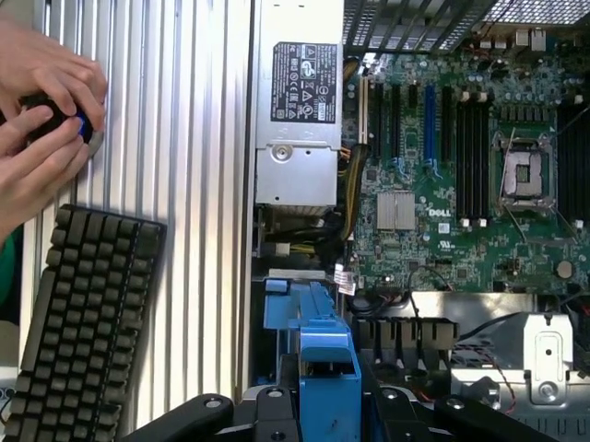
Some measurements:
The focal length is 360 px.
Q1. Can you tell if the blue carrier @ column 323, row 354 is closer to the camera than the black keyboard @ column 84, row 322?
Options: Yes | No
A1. Yes

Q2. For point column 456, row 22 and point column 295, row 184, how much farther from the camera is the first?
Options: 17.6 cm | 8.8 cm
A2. 8.8 cm

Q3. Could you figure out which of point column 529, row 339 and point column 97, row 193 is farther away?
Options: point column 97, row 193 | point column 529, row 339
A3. point column 97, row 193

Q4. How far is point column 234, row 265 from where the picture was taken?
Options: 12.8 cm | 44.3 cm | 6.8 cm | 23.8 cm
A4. 44.3 cm

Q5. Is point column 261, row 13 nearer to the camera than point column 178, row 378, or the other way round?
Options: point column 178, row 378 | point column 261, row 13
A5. point column 261, row 13

